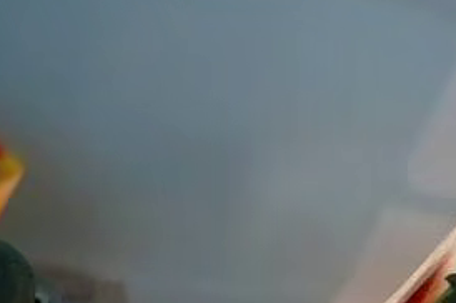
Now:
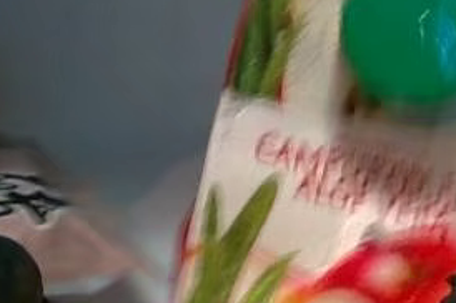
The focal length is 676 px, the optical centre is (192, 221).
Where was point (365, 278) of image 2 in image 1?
out of view
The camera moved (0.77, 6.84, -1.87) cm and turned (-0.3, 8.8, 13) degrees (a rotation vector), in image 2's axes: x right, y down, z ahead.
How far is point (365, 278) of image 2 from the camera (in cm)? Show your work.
Match in image 1: out of view, so can't triangulate
Depth ≈ 14.5 cm
